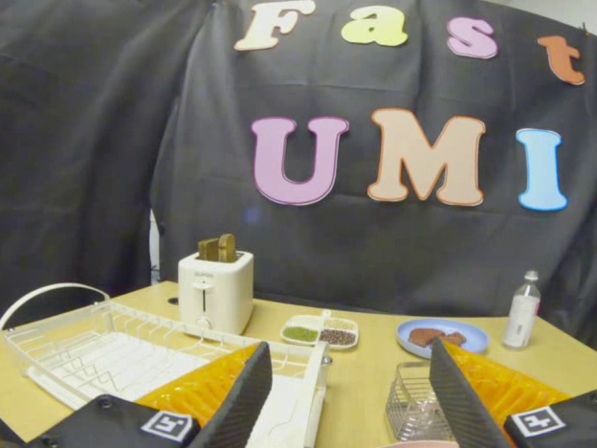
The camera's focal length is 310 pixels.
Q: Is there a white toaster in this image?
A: yes
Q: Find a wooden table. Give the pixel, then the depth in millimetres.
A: (359, 392), 401 millimeters
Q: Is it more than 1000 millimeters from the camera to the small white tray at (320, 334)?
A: no
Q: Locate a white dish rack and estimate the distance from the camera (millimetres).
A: (120, 349), 432 millimeters
